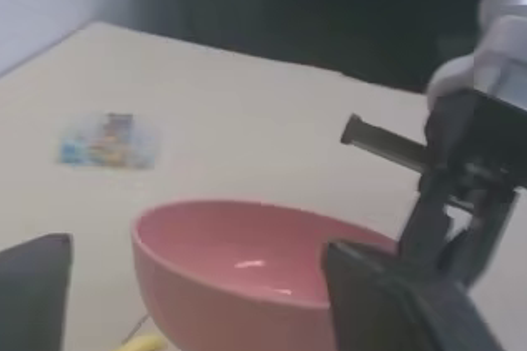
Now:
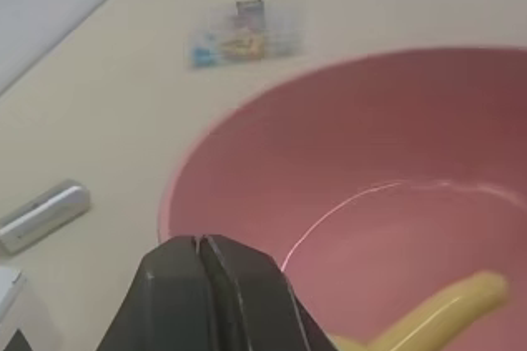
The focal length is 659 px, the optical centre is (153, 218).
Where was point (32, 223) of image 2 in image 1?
out of view
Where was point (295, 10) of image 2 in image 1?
[157, 130]
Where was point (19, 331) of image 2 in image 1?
out of view
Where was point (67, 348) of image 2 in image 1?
out of view
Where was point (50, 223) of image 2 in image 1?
out of view
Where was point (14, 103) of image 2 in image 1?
out of view
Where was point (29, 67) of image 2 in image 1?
out of view
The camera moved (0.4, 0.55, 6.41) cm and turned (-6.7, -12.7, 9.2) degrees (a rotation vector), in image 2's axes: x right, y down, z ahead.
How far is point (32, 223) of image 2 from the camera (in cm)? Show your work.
Same point in image 1: out of view, so can't triangulate
Depth ~ 44.7 cm
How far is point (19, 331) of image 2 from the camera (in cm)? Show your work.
Same point in image 1: out of view, so can't triangulate
Depth ~ 34.7 cm
